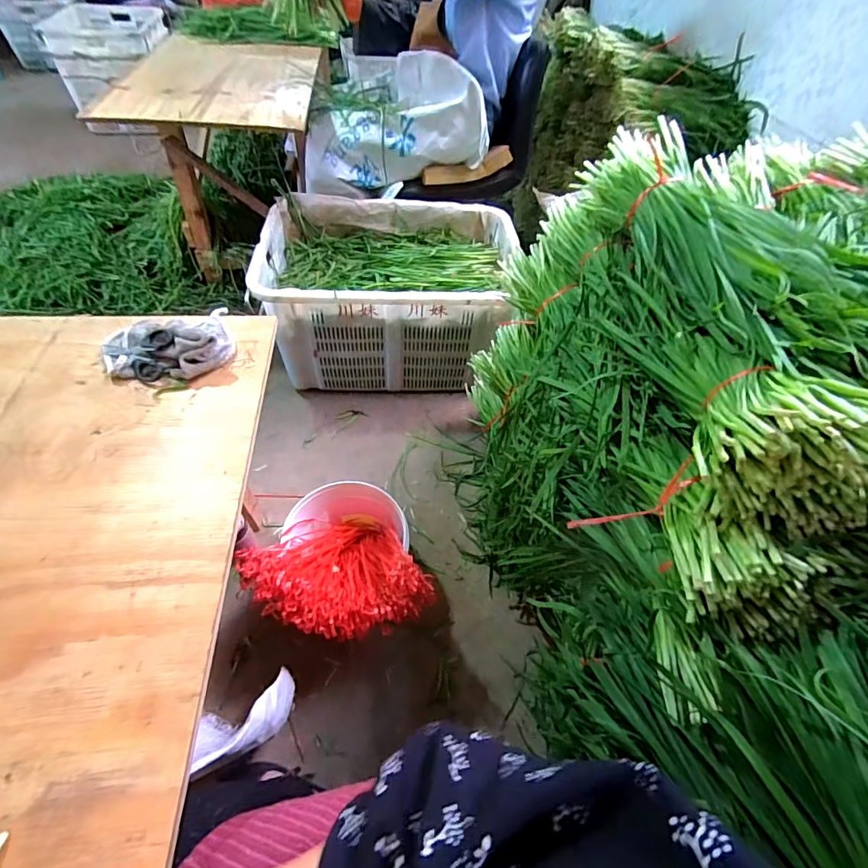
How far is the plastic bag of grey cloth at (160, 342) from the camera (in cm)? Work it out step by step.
Edges: (101, 359), (235, 341)
True size ≈ 18.9 cm
Size in pixels = √((235 − 101)² + (359 − 341)²) = 135 px
Focal length ≈ 450 px
Depth = focal length × true size ÷ size in pixels = 450 × 18.9 ÷ 135 = 63.0 cm
